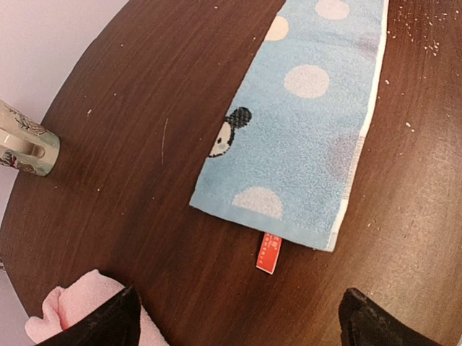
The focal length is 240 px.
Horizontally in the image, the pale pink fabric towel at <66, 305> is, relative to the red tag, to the left.
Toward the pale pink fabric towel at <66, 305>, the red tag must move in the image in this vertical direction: down.
